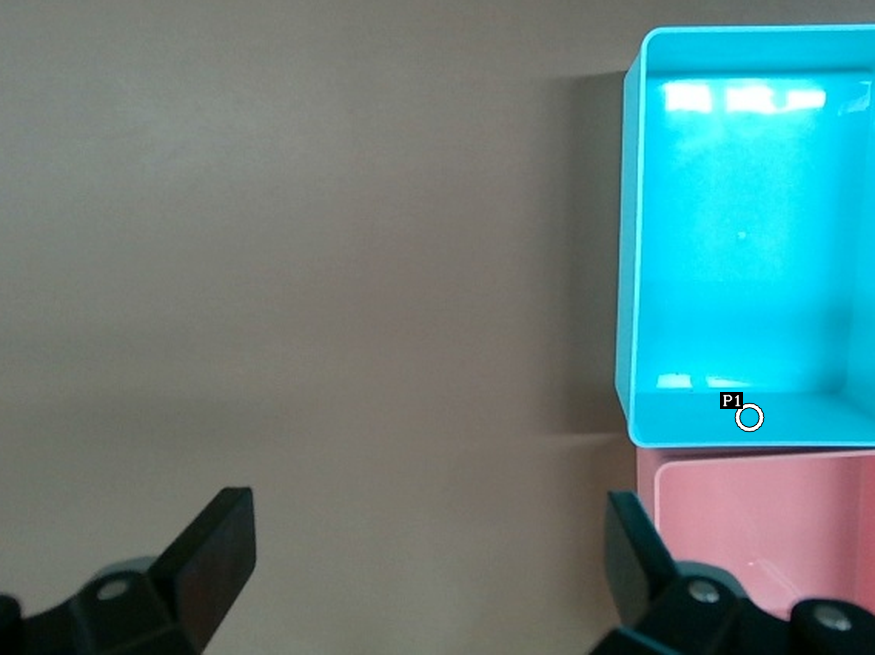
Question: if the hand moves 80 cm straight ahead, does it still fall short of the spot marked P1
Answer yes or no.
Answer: No

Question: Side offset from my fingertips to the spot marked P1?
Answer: 25.3 cm to the right

